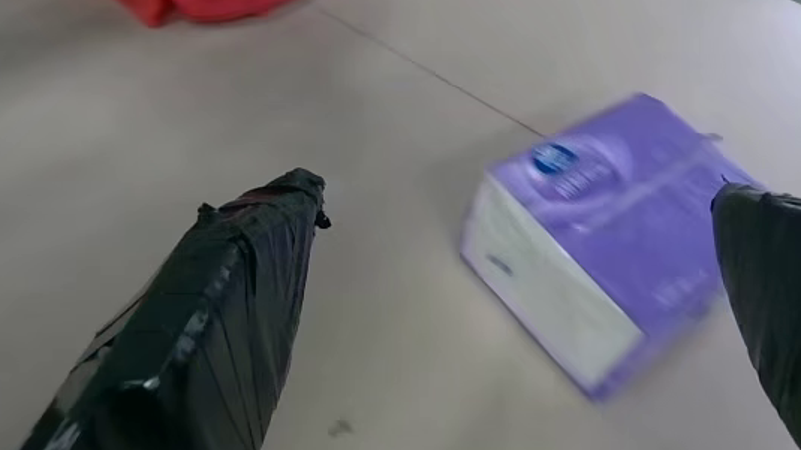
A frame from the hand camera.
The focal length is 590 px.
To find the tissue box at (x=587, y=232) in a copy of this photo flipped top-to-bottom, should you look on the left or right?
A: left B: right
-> B
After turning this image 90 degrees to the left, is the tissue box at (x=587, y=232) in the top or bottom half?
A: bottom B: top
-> B
